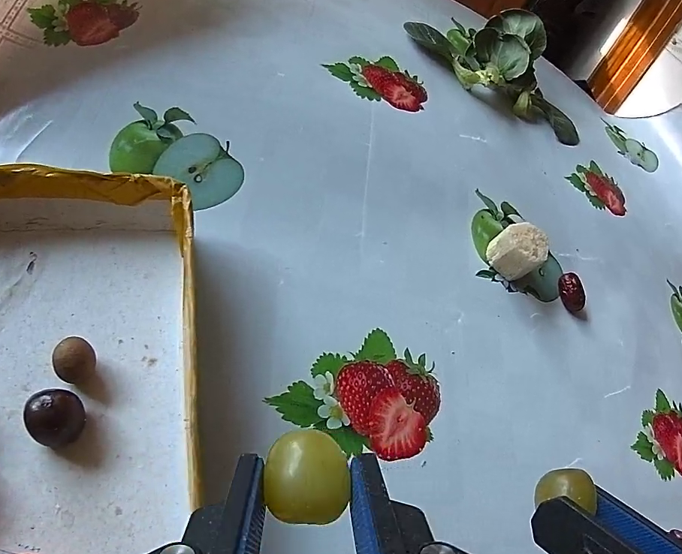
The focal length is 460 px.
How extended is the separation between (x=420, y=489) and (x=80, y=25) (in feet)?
1.352

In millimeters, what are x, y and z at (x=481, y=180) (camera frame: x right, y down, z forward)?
(112, -79, 354)

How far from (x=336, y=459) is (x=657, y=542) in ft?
0.405

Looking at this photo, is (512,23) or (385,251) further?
(512,23)

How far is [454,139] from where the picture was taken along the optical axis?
366mm

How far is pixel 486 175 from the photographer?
0.360 metres

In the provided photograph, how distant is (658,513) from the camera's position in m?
0.236

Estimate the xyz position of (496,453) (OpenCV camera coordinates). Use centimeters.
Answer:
(8.9, 9.6, 23.5)

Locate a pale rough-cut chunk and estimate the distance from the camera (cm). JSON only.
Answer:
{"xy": [517, 247], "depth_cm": 29.3}

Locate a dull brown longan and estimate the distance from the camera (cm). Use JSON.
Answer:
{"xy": [73, 359], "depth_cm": 17.5}

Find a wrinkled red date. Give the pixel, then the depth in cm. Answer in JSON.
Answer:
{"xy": [571, 293], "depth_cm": 32.0}

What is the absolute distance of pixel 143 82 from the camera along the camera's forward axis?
0.295 metres

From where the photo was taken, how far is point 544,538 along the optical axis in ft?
0.419

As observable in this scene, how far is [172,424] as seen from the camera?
190 mm

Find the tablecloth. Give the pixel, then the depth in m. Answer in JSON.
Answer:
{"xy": [366, 230], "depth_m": 0.297}

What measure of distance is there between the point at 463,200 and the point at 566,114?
0.276 metres

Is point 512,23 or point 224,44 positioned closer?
point 224,44

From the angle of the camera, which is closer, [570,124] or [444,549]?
[444,549]

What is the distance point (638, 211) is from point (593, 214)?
101mm

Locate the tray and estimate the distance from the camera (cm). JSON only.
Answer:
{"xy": [188, 336], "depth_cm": 18.0}

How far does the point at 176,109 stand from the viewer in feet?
0.959

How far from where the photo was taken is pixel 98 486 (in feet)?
0.533
